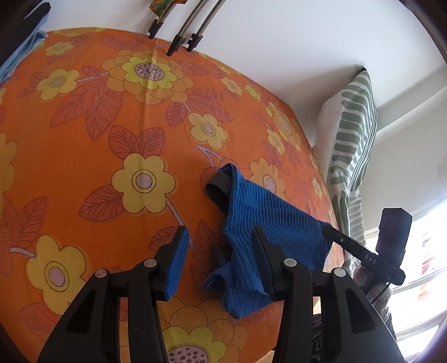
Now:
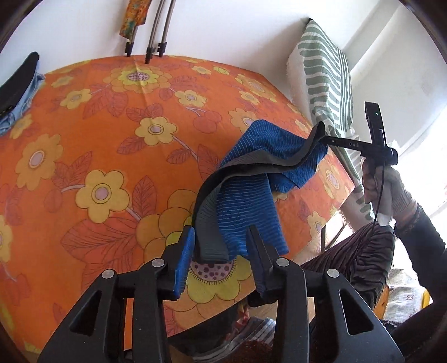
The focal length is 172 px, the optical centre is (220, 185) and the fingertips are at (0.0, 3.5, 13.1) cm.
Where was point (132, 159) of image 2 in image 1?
[100, 233]
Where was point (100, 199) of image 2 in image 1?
[56, 285]
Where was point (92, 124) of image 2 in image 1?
[58, 141]
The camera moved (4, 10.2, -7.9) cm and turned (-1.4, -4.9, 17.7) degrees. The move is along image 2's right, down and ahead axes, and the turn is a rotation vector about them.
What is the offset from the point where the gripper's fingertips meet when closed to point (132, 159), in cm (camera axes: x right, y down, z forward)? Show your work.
Same point in image 1: (100, 233)
Lens distortion: too large to triangulate
Depth by eye ≈ 20.8 cm
Right of the camera ≈ -11.8 cm
Down from the camera ≈ -3.5 cm
Offset = (right, down, depth) − fingertips = (-11.8, -3.5, 20.8) − (0.0, 3.5, 13.1) = (-11.8, -7.0, 7.7) cm
If I closed now, would that point be between the fingertips? no
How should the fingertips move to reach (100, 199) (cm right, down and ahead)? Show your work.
Same point in image 1: (56, 285)
Lens distortion: too large to triangulate
Depth by eye ≈ 16.5 cm
Right of the camera ≈ -13.9 cm
Down from the camera ≈ 1.6 cm
Offset = (right, down, depth) − fingertips = (-13.9, 1.6, 16.5) − (0.0, 3.5, 13.1) = (-13.9, -1.9, 3.4) cm
If I closed now, would that point be between the fingertips? no
